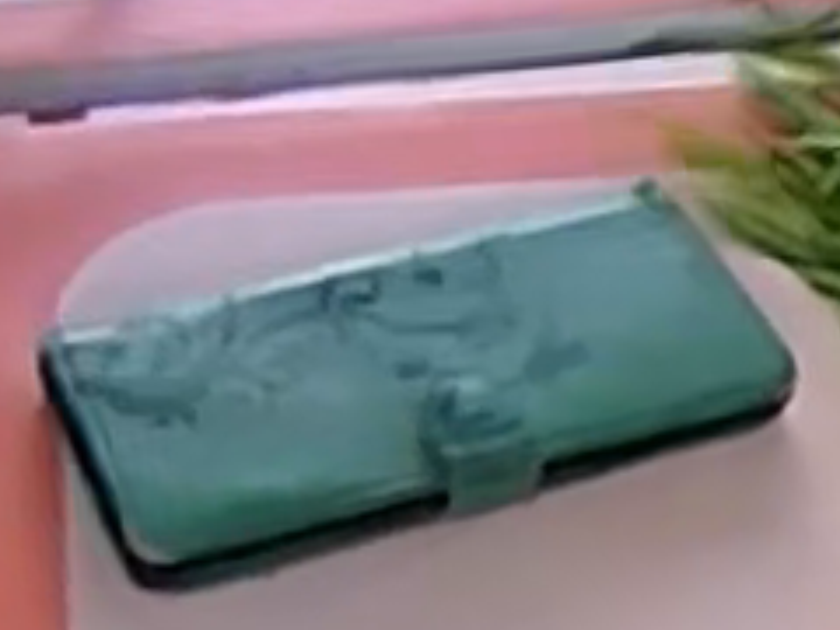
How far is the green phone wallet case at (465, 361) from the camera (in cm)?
55.9
